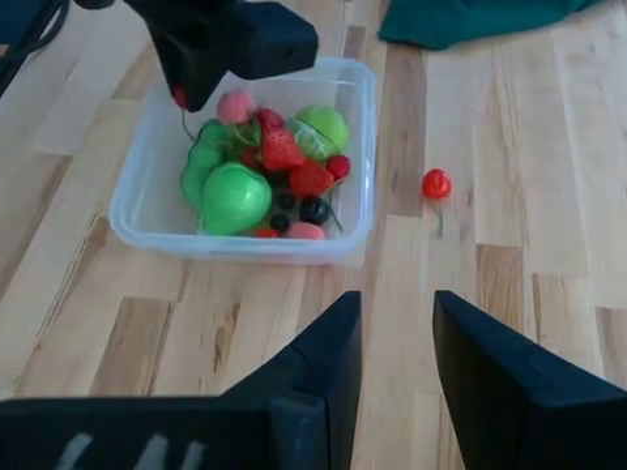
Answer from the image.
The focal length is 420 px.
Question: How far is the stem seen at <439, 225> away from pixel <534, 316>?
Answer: 10.3 cm

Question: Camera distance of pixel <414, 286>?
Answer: 32.3 cm

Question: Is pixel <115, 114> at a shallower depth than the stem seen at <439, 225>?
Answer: no

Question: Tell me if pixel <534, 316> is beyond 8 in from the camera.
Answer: yes

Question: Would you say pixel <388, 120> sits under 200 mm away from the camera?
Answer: no

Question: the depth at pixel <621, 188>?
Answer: 34.8 cm

